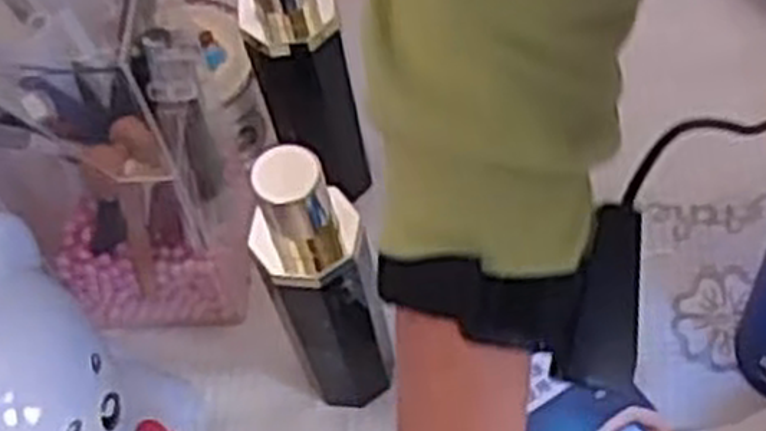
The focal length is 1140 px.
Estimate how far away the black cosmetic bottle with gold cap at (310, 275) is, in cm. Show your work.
Edge pixels: (280, 143), (349, 408)
Real size ≈ 12.7 cm
Size in the image = √((349 - 280)² + (408 - 143)²) = 274 px
Depth = focal length × real size / size in the image = 1140 × 12.7 / 274 = 52.8 cm
